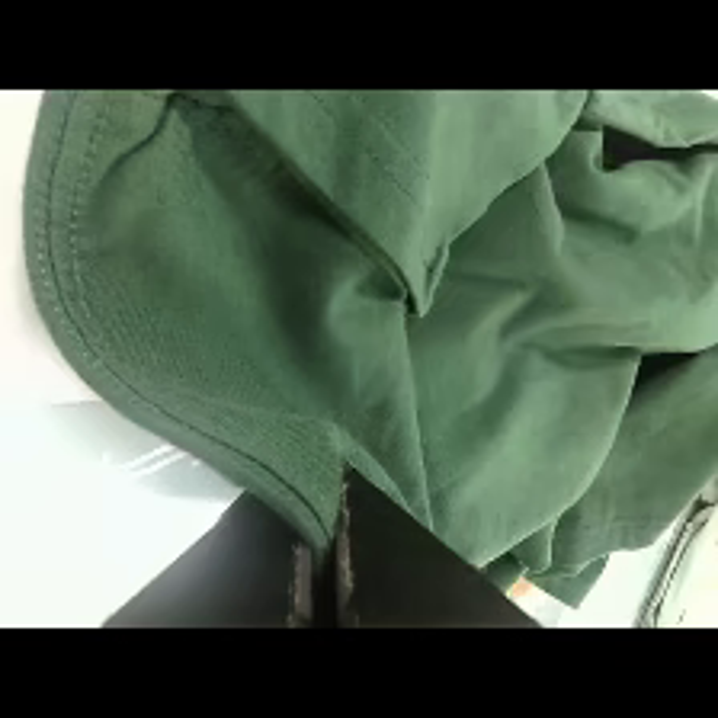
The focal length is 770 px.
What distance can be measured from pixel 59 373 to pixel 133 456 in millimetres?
35

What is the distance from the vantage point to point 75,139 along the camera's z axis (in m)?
0.153

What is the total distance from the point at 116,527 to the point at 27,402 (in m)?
0.050

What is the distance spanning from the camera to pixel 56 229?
0.517 feet

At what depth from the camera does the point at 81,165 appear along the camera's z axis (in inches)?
6.10

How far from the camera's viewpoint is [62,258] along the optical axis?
0.159 m

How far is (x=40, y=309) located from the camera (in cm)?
16.3

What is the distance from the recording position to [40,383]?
6.88 inches

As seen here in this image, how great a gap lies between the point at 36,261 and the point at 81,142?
26 mm

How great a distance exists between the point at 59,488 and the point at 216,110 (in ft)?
0.322

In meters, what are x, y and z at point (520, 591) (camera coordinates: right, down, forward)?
(0.110, 0.130, 0.453)

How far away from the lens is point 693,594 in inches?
29.03

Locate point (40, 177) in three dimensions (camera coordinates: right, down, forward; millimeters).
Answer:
(-59, -39, 154)

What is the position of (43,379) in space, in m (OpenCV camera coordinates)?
(-0.066, 0.002, 0.175)

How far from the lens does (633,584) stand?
0.651m

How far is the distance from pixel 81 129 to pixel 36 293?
3.5 cm

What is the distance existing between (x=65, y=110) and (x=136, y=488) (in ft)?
0.330

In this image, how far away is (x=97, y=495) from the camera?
0.199m
